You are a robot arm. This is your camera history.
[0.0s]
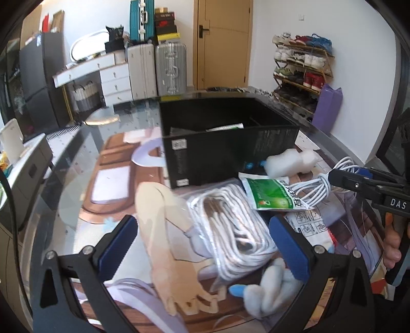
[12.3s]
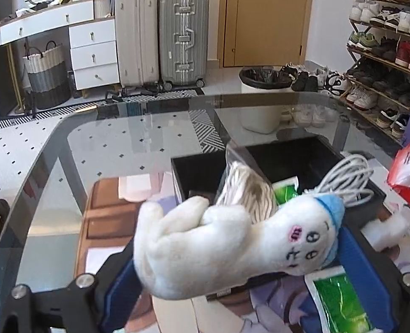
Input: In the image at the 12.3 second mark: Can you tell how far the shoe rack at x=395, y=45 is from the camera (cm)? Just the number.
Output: 116.3
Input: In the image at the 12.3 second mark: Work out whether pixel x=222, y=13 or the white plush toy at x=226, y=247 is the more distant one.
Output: pixel x=222, y=13
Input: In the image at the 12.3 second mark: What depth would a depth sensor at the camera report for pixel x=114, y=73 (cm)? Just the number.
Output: 172.4
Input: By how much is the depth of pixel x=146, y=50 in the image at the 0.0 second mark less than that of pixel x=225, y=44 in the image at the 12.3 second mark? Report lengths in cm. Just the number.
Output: 97.8
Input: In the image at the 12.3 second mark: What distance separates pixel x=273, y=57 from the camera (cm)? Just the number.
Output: 237.1
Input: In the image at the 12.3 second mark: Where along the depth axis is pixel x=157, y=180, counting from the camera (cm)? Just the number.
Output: 34.3
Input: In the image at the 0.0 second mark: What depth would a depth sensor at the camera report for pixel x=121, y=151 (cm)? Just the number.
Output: 24.8
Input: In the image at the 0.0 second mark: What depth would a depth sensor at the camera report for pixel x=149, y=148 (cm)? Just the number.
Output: 25.6
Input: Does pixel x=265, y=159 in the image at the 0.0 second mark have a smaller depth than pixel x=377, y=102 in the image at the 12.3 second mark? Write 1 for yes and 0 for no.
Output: 1
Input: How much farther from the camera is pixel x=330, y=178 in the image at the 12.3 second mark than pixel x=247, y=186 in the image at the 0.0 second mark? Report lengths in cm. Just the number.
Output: 3.8
